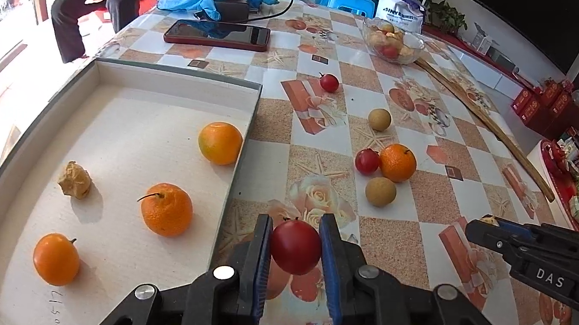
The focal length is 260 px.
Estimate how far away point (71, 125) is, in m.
0.20
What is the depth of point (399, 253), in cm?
19.6
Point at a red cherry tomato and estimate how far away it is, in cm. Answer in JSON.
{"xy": [328, 81], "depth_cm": 31.0}
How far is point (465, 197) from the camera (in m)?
0.26
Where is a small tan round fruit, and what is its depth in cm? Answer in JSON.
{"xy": [380, 191], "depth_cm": 20.9}
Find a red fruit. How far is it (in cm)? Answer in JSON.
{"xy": [295, 239], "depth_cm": 10.4}
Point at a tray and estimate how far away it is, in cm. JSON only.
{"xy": [128, 122], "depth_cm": 22.0}
